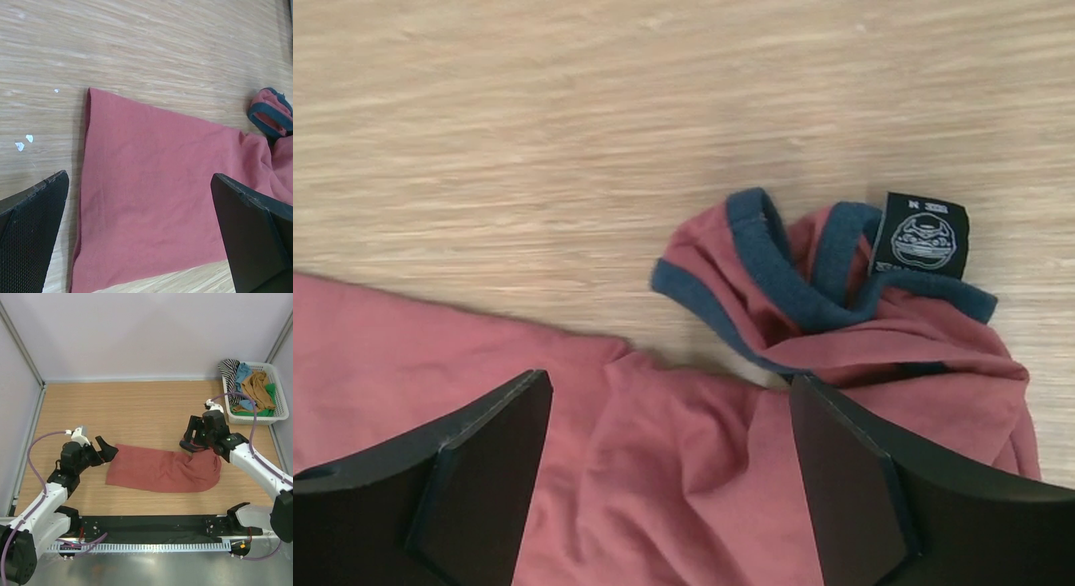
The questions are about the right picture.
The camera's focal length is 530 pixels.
The black label at pixel (925, 236) is positioned to the gripper's right.
Looking down the gripper's axis, the fingertips are behind the black label at pixel (925, 236) by 8.6 centimetres.
